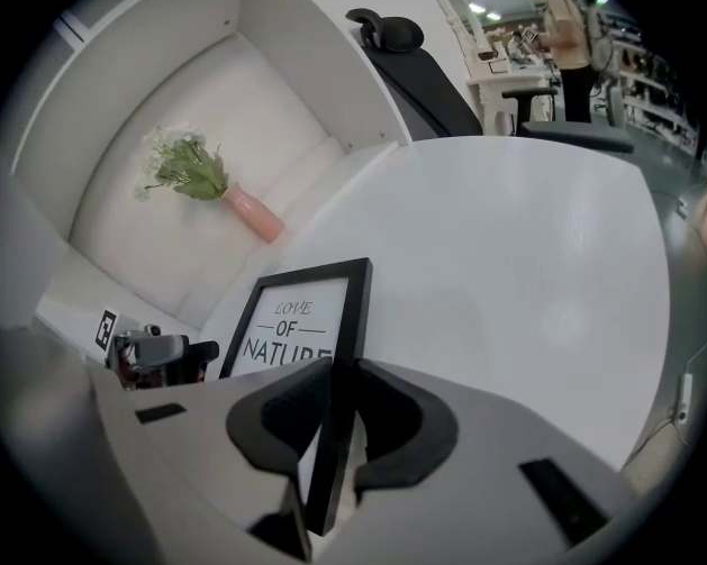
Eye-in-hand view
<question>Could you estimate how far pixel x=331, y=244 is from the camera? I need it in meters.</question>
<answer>~0.21 meters.</answer>
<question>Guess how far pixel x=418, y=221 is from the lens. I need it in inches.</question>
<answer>~6 inches.</answer>
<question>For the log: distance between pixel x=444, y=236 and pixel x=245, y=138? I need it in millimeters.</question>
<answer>~480 millimeters.</answer>
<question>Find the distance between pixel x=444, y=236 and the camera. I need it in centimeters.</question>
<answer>~13 centimeters.</answer>
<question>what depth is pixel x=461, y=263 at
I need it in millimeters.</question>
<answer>~108 millimeters.</answer>
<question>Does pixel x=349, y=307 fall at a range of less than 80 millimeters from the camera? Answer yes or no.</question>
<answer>No.</answer>
